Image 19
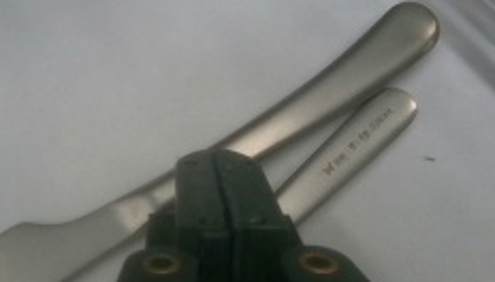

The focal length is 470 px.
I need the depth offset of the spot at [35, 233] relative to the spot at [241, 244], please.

Approximately 4.8 centimeters.

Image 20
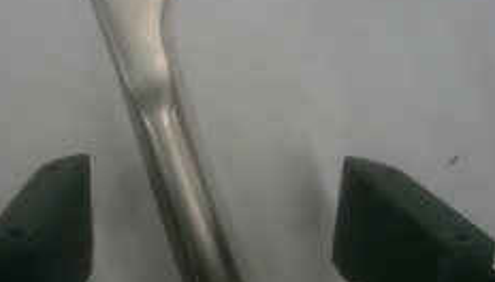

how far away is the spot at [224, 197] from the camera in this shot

About 11.5 centimeters.

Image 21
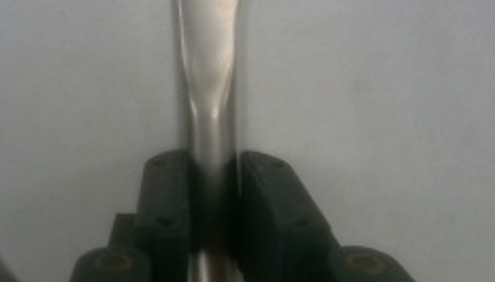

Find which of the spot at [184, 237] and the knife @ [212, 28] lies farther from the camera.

That would be the knife @ [212, 28].

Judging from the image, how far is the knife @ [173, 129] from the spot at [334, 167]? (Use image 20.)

It comes to 4.1 centimeters.

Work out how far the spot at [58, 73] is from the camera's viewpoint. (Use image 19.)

It's 14.0 centimeters away.

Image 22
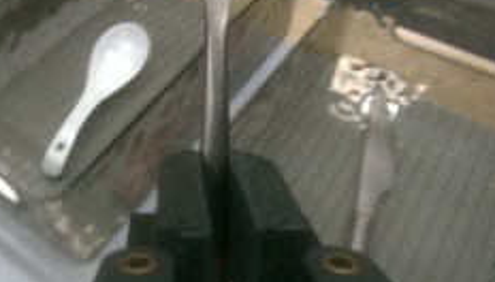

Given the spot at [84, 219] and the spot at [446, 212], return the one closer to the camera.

The closer one is the spot at [84, 219].

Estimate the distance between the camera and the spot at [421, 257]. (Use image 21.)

12.0 centimeters, roughly.

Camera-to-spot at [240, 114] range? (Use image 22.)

Approximately 24.2 centimeters.

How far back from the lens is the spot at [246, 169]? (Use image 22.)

Roughly 8.9 centimeters from the viewpoint.

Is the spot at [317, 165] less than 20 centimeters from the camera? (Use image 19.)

yep

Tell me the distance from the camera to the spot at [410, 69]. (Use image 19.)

The camera is 15.3 centimeters from the spot at [410, 69].

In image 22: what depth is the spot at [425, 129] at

34.8 centimeters or so.

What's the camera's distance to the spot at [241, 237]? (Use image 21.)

The camera is 9.0 centimeters from the spot at [241, 237].

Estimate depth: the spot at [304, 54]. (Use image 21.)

Roughly 10.8 centimeters.

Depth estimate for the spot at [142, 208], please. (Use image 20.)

11.1 centimeters or so.

